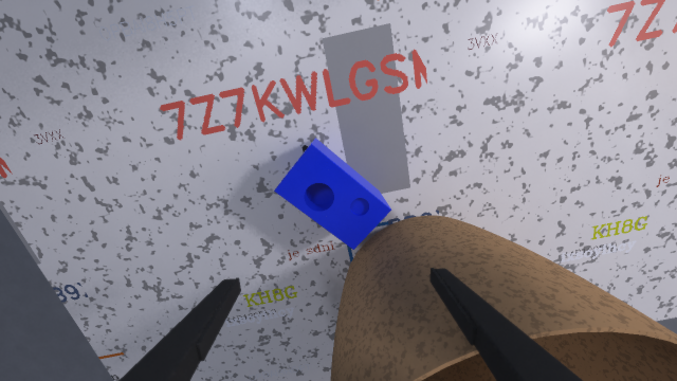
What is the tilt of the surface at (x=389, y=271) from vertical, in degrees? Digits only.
6
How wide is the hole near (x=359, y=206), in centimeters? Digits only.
1.4
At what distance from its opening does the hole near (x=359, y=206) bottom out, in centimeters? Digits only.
0.3
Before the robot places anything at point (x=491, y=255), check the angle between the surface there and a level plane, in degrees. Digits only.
85
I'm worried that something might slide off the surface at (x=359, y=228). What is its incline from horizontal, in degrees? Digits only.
0
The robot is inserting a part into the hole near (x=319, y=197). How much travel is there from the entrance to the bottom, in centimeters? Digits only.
1.5
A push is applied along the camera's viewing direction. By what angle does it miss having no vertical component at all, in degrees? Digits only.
73
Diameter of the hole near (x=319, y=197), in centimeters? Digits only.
2.1
